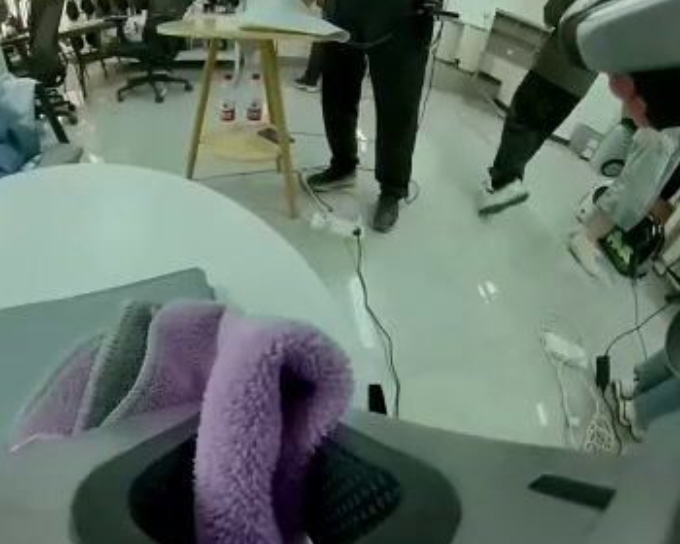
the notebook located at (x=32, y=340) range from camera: 9.2 centimeters
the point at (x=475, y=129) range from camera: 268.0 centimeters
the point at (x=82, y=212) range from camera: 16.6 centimeters
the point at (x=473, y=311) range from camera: 121.7 centimeters
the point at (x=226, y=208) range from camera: 20.9 centimeters
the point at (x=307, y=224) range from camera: 126.1 centimeters
